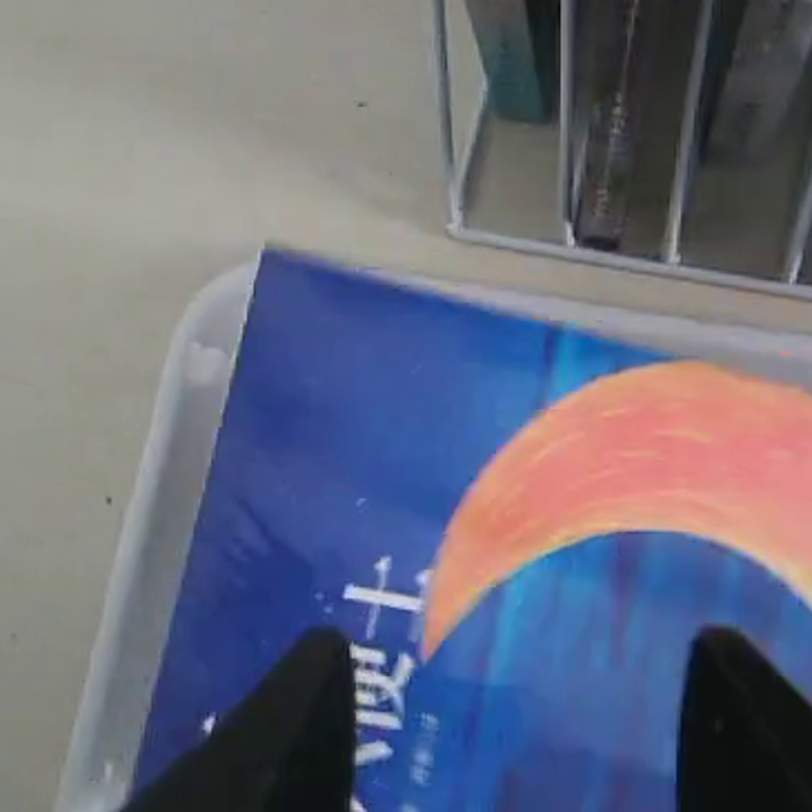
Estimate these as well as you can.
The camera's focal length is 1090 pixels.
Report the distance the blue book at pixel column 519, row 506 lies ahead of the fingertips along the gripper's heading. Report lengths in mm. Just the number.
99
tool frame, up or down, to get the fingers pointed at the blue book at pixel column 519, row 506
down
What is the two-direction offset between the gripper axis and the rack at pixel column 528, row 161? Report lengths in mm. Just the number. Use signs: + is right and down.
[3, -29]
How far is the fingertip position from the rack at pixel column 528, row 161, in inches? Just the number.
9.1
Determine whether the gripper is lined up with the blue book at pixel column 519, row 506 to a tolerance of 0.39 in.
no
